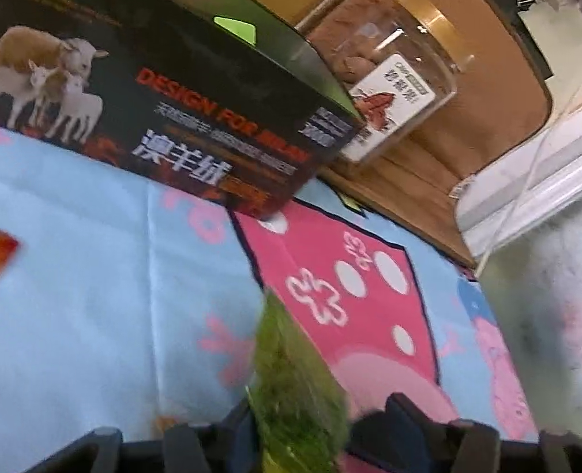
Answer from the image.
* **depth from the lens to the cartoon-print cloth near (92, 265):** 14.7 cm
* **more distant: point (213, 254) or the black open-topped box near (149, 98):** point (213, 254)
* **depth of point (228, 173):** 21.3 cm
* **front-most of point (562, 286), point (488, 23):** point (488, 23)
